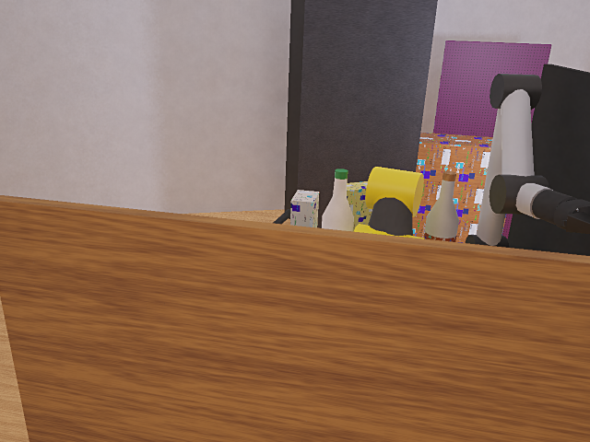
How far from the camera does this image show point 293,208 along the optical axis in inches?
54.56

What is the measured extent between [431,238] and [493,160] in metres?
0.231

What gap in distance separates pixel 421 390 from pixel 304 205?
0.829 meters

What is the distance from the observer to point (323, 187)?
2.434 meters

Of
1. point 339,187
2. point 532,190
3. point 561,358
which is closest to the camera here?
point 561,358

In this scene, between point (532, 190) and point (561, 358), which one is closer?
point (561, 358)

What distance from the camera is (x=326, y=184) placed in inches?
95.49

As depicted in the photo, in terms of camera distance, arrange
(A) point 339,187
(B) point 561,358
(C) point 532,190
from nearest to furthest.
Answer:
(B) point 561,358, (C) point 532,190, (A) point 339,187

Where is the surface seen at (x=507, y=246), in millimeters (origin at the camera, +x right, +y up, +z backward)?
(524, -62, -1242)

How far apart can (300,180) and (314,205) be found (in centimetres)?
106.2

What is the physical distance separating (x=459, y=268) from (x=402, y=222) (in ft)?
1.901

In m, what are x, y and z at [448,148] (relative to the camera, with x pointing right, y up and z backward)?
(0.718, 0.339, -2.355)

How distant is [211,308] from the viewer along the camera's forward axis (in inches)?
23.94

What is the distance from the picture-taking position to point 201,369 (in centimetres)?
64.4

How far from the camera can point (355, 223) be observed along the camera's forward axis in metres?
1.398

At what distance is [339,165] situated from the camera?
2380 millimetres

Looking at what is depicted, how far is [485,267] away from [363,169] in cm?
186.8

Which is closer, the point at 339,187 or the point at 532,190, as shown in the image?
the point at 532,190

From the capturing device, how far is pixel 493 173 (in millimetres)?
1189

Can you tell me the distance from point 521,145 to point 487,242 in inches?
11.93

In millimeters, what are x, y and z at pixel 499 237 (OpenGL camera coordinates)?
(502, -40, -1238)

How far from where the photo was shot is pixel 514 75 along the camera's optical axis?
111.7cm

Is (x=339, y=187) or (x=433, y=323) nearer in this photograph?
(x=433, y=323)
